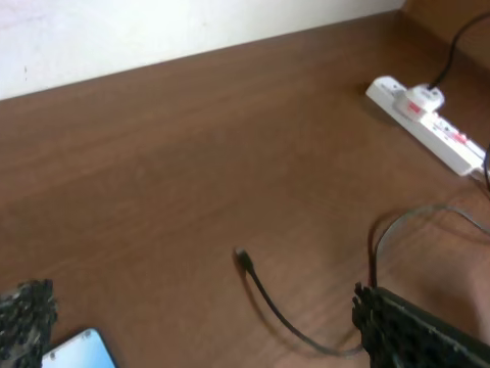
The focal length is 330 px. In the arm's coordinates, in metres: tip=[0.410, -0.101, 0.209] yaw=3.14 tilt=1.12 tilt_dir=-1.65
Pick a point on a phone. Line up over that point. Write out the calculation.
Phone: pixel (74, 351)
Going straight down, the gripper lands: below the picture
Offset right in the picture ≈ -0.076 m
Offset up in the picture ≈ 0.025 m
Picture right, in the arm's axes = (cos(yaw), sin(yaw)) = (cos(3.14), sin(3.14)) = (-1.000, 0.002)
Picture up, in the arm's axes = (-sin(yaw), cos(yaw)) = (-0.002, -1.000)
Move = offset right * picture right + offset up * picture up = -0.076 * (-1.000, 0.002) + 0.025 * (-0.002, -1.000) = (0.076, -0.025) m
Goal = tip + move = (0.410, -0.101) + (0.076, -0.025) = (0.486, -0.126) m
Length of the move = sqrt(0.076^2 + (-0.025)^2) = 0.080 m
Lined up already (within 0.02 m)? 0.080 >= 0.02, so no
